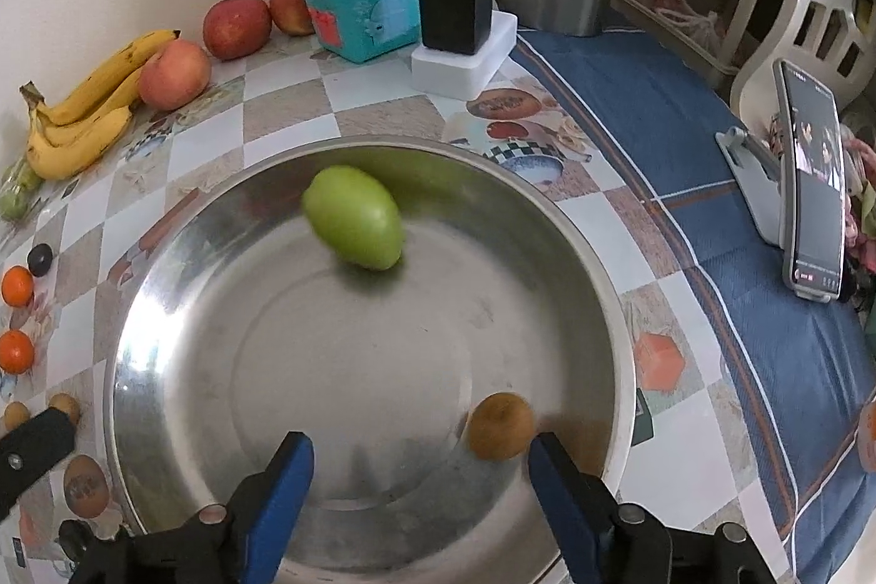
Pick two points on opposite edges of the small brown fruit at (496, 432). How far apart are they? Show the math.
Physical size ≈ 3.1 cm
Endpoints: (474, 455), (527, 402)
Apparent size = √((527 - 474)² + (455 - 402)²) = 75 px
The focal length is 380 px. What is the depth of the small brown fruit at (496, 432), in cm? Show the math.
Distance = focal length · physical size / apparent size = 380 · 3.1 / 75 = 15.7 cm
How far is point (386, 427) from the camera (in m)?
0.162
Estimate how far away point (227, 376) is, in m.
0.173
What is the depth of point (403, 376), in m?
0.168
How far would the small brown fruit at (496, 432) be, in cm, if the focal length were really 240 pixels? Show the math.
Distance = focal length · physical size / apparent size = 240 · 3.1 / 75 = 9.9 cm
